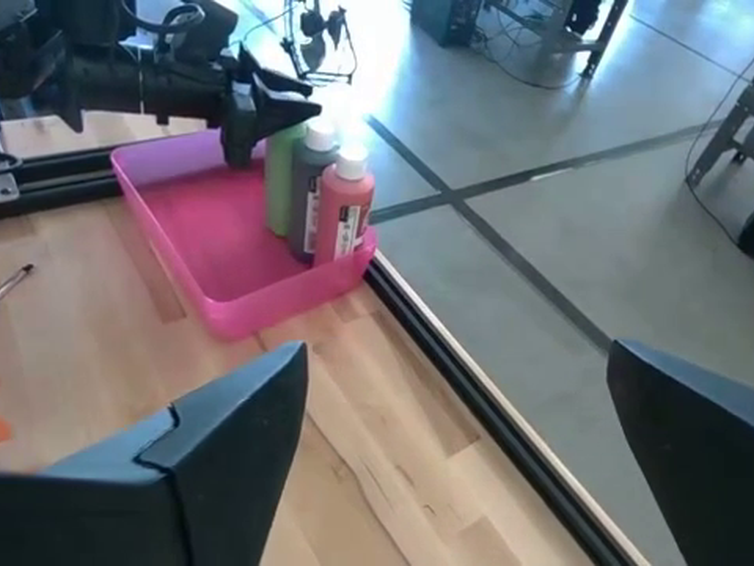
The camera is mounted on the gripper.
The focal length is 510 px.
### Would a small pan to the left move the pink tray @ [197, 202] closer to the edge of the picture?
no

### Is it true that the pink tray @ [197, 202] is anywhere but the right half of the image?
yes

